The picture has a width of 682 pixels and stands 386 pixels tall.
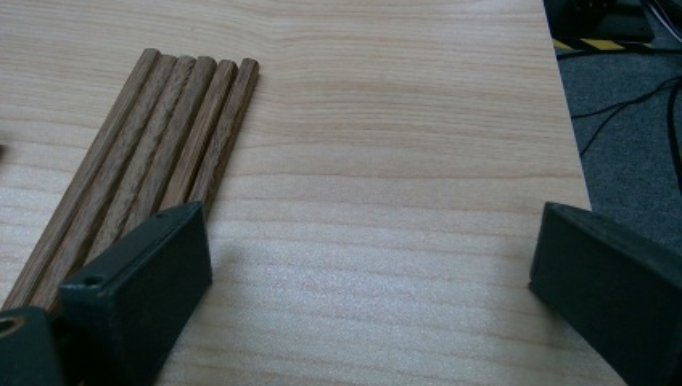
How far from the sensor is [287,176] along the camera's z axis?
0.369ft

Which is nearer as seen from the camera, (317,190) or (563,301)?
(563,301)

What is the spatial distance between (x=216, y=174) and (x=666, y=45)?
1.345 m

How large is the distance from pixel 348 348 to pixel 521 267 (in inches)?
2.12

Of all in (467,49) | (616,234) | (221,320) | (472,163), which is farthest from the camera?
(467,49)

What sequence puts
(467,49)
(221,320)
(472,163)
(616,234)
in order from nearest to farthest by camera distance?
(616,234), (221,320), (472,163), (467,49)

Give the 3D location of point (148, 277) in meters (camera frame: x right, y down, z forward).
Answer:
(-0.035, 0.015, 0.063)

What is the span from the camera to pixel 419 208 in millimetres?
107

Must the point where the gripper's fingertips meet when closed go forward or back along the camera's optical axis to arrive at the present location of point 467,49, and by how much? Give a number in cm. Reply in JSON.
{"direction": "forward", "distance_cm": 2.7}

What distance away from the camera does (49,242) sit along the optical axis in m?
0.096

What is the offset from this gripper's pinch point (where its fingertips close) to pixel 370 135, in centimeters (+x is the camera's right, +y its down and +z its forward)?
(0.2, -2.6, 0.7)

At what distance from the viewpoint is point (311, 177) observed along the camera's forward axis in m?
0.112

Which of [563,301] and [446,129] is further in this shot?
[446,129]

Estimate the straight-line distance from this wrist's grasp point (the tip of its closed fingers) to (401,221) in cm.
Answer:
1.2

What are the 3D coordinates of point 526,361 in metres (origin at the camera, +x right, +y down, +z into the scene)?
(0.047, 0.043, 0.088)

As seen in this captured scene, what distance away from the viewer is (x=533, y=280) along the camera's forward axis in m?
0.095

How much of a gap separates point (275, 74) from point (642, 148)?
1013 millimetres

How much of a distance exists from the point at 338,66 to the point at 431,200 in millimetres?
64

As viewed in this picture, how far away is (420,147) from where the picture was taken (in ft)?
0.386

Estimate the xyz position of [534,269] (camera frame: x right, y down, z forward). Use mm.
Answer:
(51, 20, 91)

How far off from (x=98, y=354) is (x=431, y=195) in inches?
3.54

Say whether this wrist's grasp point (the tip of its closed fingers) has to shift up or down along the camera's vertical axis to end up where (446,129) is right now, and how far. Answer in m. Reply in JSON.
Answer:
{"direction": "up", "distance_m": 0.028}

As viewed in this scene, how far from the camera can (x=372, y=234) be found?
4.08 inches

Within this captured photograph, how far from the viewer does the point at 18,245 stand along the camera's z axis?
102 millimetres

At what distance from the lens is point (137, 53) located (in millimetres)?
138

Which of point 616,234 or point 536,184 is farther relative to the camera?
point 536,184
